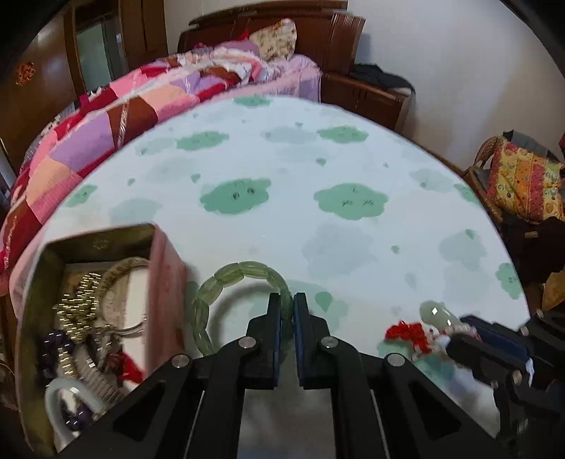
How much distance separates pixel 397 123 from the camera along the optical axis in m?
1.04

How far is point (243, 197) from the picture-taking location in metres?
0.19

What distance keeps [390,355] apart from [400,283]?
96 millimetres

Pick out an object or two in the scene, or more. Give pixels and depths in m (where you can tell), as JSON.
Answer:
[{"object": "patchwork quilt", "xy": [117, 124], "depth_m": 0.486}, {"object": "green beaded bracelet", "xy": [226, 274]}, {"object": "open pink tin", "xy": [164, 275], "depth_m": 0.113}, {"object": "bright cushion", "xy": [523, 184]}]

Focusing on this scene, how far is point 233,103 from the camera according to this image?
0.984ft

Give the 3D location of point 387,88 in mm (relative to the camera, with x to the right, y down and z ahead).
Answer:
(613, -928, 944)

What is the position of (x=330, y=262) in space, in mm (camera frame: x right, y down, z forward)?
(33, 14, 158)

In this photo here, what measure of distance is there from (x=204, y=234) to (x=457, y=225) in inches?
9.71

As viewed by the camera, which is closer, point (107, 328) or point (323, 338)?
point (323, 338)

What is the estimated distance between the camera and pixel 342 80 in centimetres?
101.6

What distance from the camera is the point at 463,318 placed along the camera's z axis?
8.6 centimetres

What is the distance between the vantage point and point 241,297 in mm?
142

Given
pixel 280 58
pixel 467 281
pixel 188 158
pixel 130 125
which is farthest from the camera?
pixel 280 58

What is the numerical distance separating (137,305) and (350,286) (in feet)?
0.52

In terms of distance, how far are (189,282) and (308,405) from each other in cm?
11.6

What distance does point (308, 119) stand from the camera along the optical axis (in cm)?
27.6

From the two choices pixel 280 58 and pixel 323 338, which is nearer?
pixel 323 338

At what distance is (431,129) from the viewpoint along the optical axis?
1.15 metres
